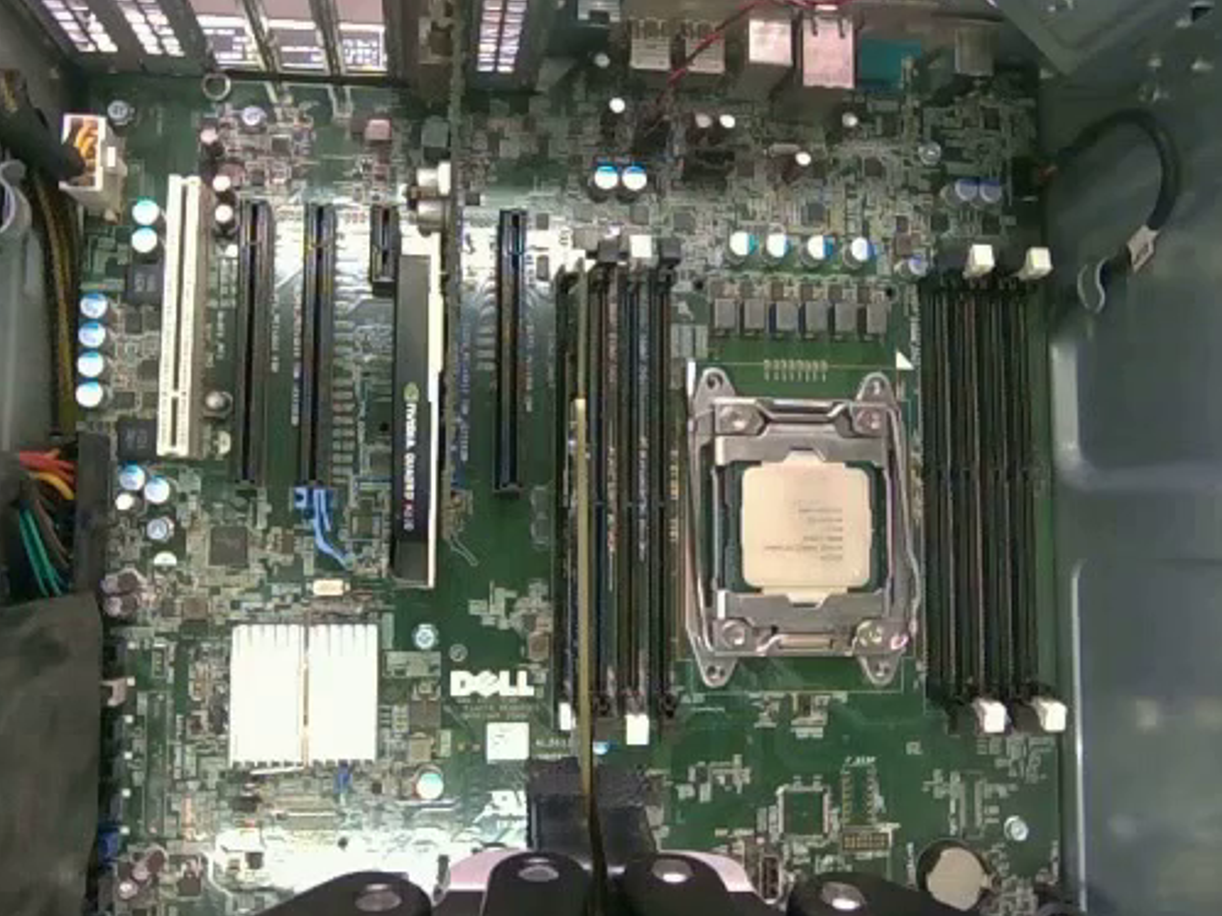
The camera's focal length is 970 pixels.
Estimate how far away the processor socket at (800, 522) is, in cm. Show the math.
Actual size ≈ 8.2 cm
Endpoints: (800, 400), (800, 652)
Apparent size = 652 − 400 = 252 px
Depth = focal length × actual size ÷ apparent size = 970 × 8.2 ÷ 252 = 31.6 cm
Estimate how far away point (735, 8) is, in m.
0.302
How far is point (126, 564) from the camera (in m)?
0.297
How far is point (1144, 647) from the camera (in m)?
0.289
